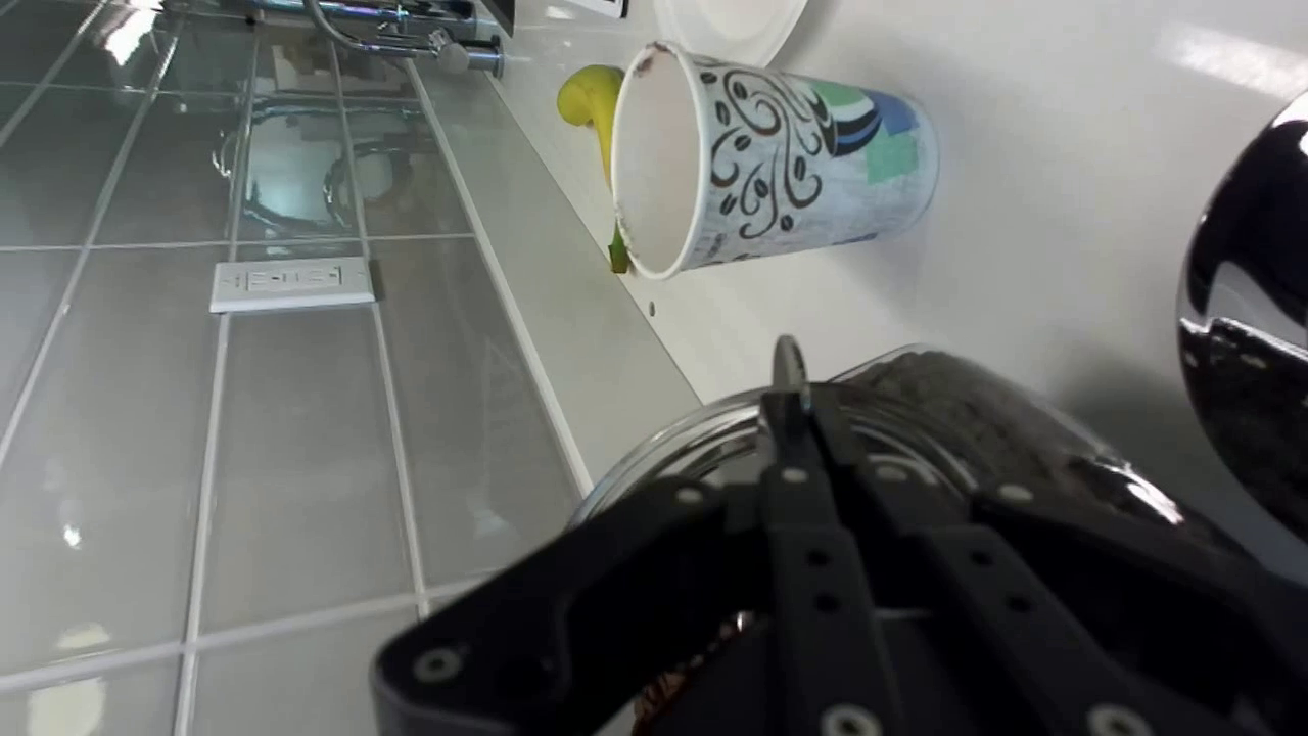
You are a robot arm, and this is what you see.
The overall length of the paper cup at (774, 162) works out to 131 millimeters.
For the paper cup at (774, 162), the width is 69 millimeters.
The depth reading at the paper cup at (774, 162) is 264 millimeters.
